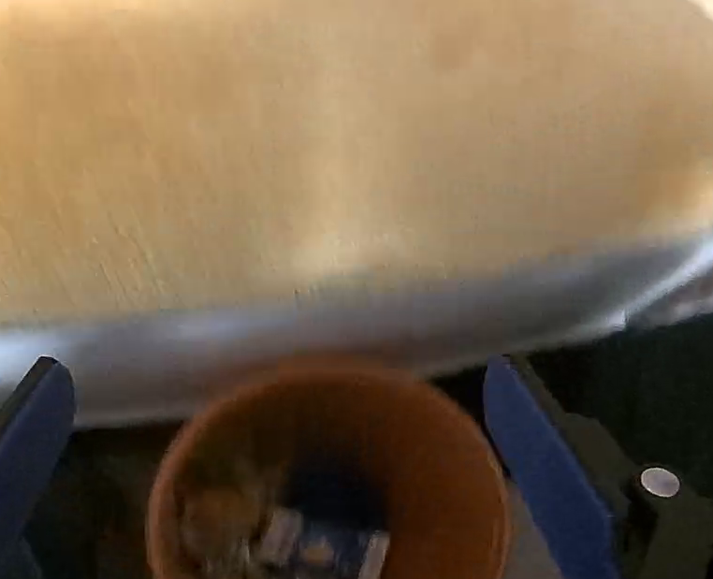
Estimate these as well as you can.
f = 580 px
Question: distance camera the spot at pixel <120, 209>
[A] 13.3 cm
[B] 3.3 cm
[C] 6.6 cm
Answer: A

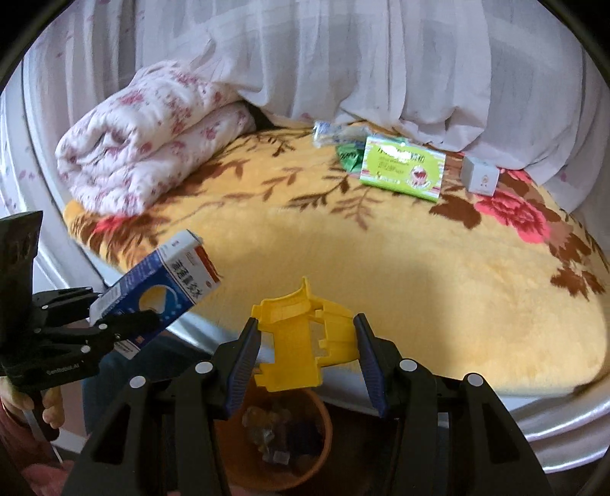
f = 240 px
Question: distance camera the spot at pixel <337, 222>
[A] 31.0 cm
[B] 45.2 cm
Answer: A

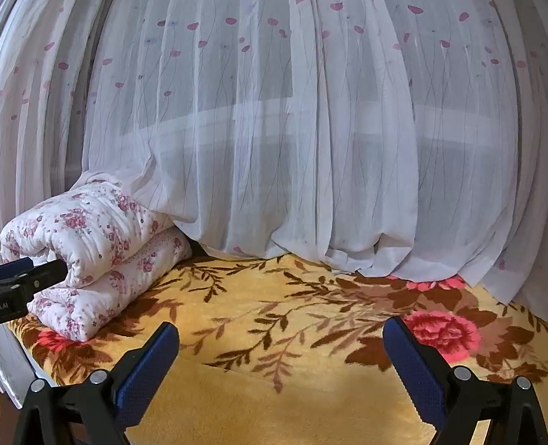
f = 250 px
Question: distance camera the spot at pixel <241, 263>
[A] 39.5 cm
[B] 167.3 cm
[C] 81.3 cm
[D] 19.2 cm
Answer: C

